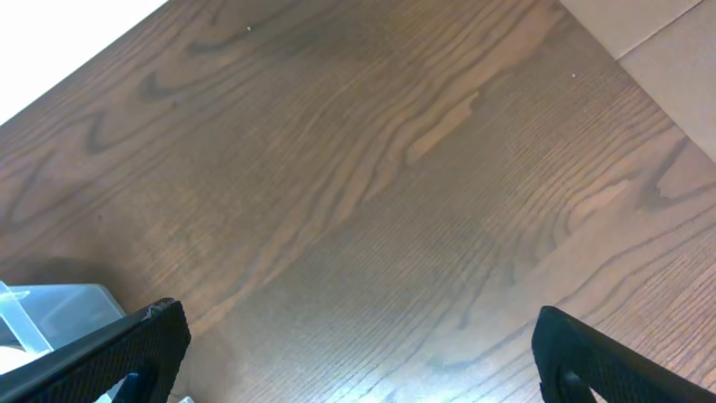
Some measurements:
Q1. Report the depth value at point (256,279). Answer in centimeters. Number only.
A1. 41.2

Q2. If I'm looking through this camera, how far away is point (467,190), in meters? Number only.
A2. 0.418

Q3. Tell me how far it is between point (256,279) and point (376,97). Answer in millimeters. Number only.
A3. 253

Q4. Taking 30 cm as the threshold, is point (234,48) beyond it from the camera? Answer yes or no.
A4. Yes.

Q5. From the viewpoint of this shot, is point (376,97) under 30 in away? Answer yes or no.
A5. Yes.

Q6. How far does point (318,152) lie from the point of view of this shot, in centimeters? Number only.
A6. 42.6

